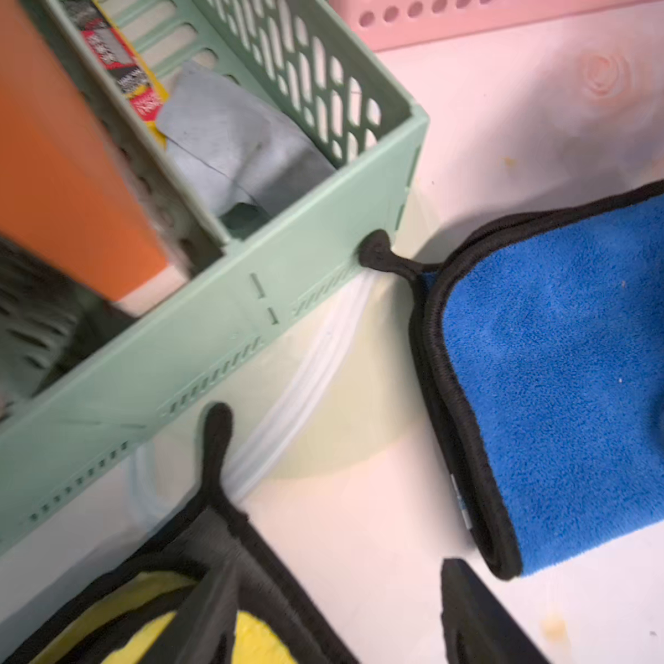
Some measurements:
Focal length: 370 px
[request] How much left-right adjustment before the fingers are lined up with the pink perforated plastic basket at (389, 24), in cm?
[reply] 2.8 cm right
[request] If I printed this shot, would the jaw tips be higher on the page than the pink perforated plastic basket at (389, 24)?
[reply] no
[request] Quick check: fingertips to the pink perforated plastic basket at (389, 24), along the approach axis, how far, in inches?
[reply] 8.0 in
